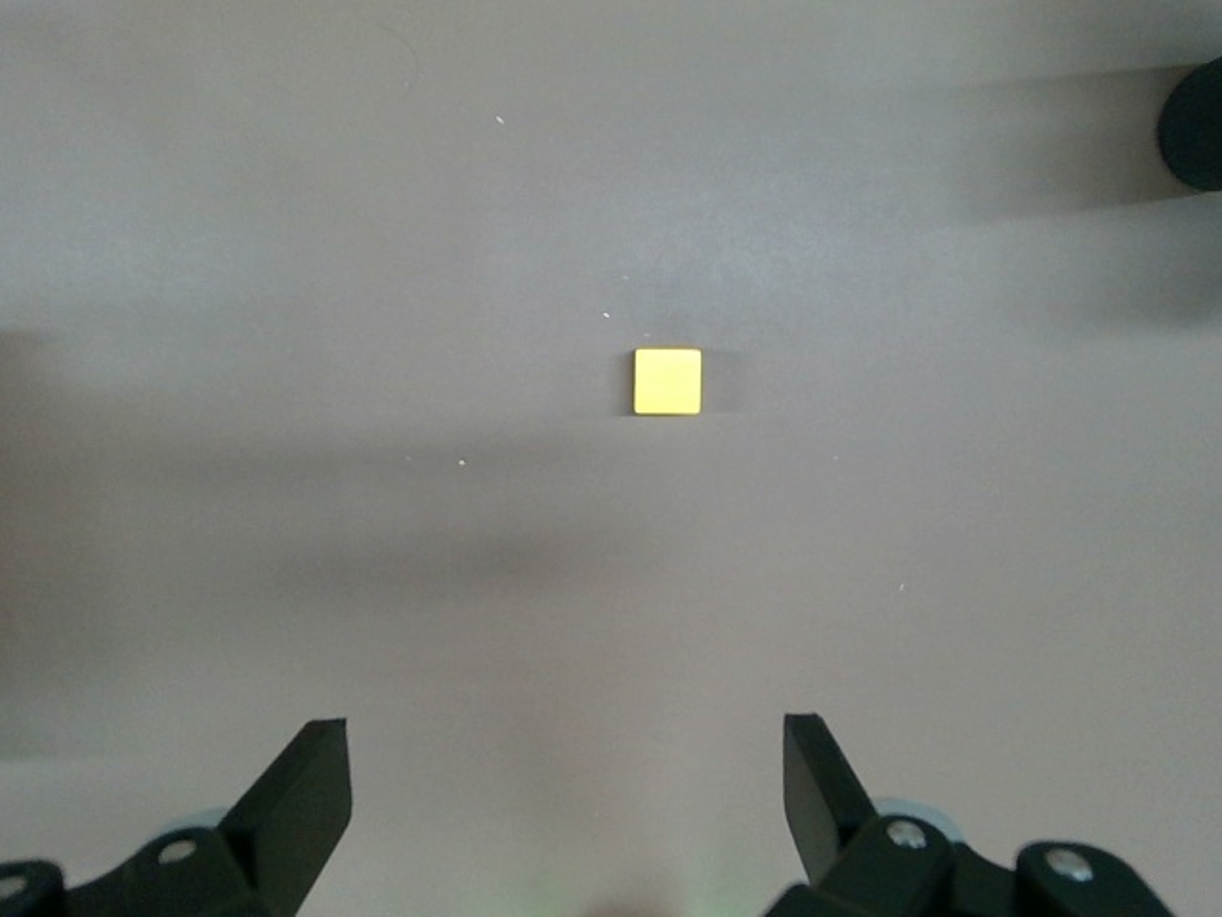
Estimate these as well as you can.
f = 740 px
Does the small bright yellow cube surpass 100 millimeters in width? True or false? False
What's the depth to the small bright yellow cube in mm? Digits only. 561
